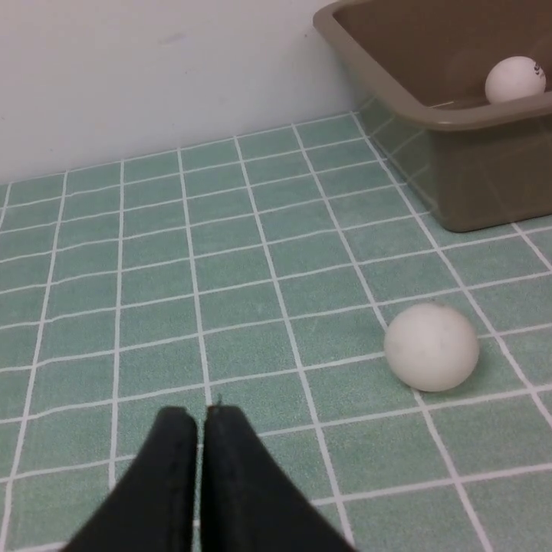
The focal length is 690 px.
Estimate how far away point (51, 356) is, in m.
0.383
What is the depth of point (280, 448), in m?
0.305
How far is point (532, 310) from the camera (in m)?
0.346
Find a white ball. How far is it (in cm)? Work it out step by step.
Location: (431, 336)
Opposite edges: (399, 314), (464, 379)
Apparent size = √((464 − 399)² + (379 − 314)²) = 92 px
Actual size ≈ 3.9 cm
Depth = focal length × actual size ÷ apparent size = 690 × 3.9 ÷ 92 = 29.2 cm
